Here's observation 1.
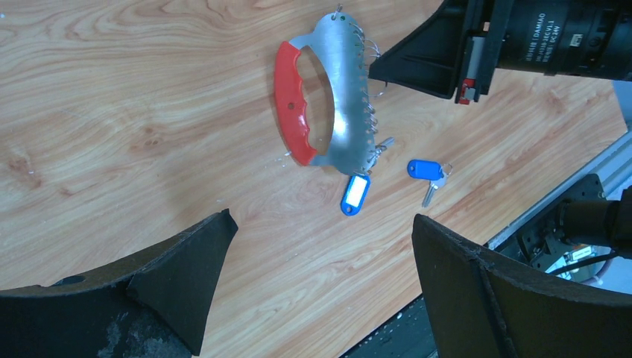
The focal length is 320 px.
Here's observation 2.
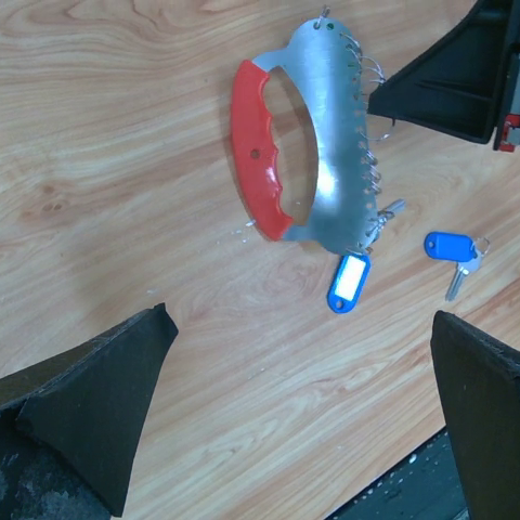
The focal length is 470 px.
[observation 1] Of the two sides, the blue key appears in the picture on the right.
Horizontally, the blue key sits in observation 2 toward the right.
